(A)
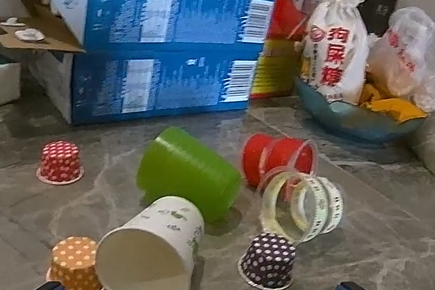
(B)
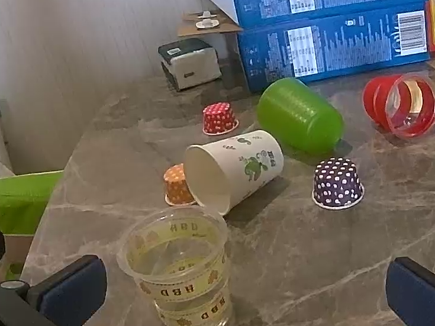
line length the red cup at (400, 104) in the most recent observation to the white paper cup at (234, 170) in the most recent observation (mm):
202
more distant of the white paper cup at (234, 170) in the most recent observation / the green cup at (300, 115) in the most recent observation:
green cup
